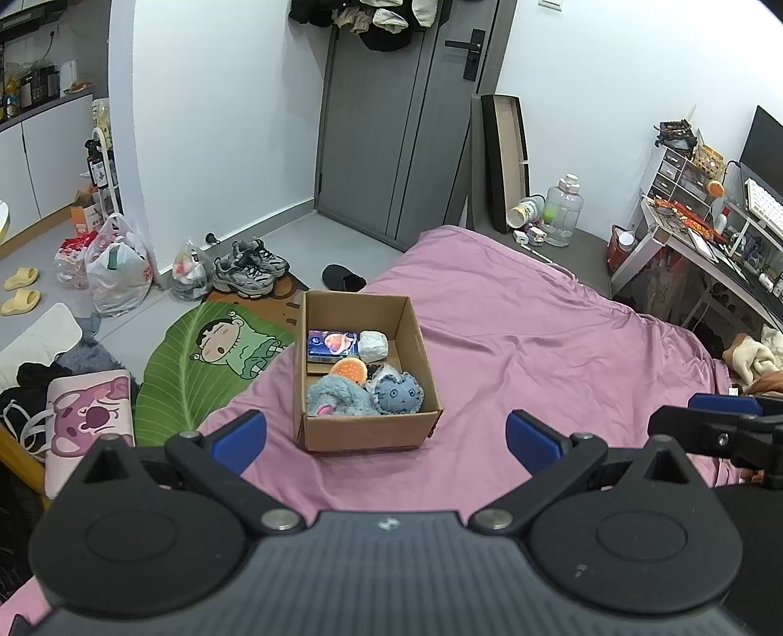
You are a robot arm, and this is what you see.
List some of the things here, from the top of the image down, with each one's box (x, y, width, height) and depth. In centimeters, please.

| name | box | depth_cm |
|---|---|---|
| clear plastic jug | [542, 174, 42, 73] | 97.1 |
| brown cardboard box | [70, 205, 34, 31] | 117.0 |
| white plastic bag | [85, 214, 67, 102] | 99.3 |
| gray sneaker | [233, 238, 56, 40] | 131.8 |
| gray sneaker | [213, 254, 62, 45] | 123.8 |
| brown cardboard box | [293, 291, 149, 161] | 55.1 |
| green leaf rug | [134, 302, 160, 144] | 106.5 |
| blue snack box | [307, 330, 52, 33] | 52.2 |
| white plastic package | [358, 331, 31, 32] | 53.5 |
| orange round plush | [330, 357, 38, 28] | 49.8 |
| blue plush toy | [372, 372, 52, 42] | 42.6 |
| blue plush toy | [306, 374, 73, 42] | 42.5 |

